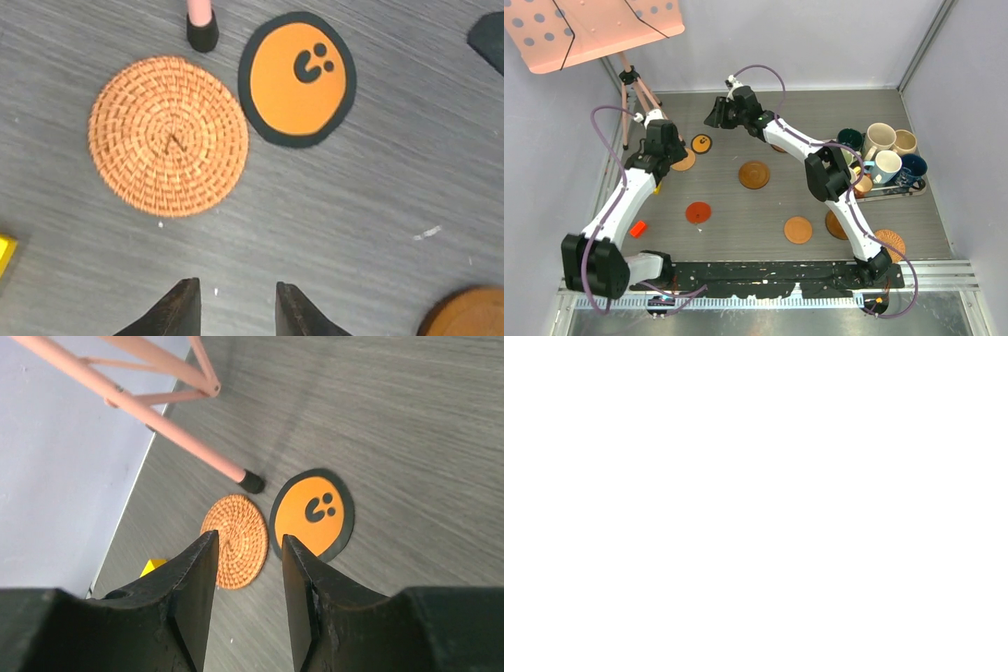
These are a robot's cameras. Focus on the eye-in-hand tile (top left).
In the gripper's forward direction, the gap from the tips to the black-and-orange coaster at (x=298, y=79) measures 20.4 cm.
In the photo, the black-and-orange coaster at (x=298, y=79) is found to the right of the gripper.
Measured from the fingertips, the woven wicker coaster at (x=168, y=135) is 17.2 cm away.
